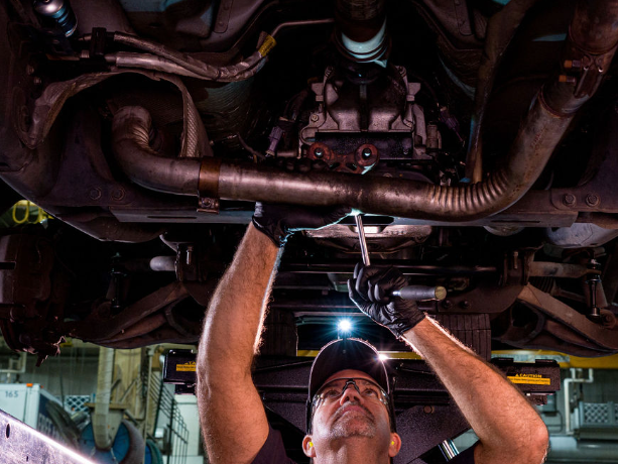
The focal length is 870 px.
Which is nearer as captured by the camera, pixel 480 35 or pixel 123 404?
pixel 480 35

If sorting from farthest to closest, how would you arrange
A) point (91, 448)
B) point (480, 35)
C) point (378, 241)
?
point (91, 448), point (378, 241), point (480, 35)

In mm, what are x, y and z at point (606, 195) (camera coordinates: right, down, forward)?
(1085, -134, 3124)

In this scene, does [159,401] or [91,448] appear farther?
[159,401]

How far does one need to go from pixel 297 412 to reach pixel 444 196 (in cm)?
131

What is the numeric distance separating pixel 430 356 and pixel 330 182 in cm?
72

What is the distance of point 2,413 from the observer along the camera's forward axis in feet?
6.59

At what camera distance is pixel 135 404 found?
12302 millimetres

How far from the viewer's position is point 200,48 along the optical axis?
289 cm

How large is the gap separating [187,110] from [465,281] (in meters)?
1.78

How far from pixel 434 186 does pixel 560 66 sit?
0.67m

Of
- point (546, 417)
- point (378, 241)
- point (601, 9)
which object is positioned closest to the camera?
point (601, 9)

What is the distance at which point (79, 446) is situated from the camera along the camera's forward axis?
11.2 m

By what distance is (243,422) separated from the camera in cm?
223

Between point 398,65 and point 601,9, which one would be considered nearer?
point 601,9

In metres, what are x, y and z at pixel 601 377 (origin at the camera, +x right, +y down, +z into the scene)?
(6.36, 3.17, 18.64)

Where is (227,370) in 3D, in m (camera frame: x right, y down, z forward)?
(-0.21, 0.36, 2.24)

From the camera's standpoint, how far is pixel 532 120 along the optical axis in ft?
8.66

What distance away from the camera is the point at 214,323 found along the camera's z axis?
227 centimetres

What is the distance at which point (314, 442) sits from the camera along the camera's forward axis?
248 centimetres

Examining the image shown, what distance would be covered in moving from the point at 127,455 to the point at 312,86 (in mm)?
8162

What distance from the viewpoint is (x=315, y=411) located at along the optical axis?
2.54 metres

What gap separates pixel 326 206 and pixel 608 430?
1508 centimetres
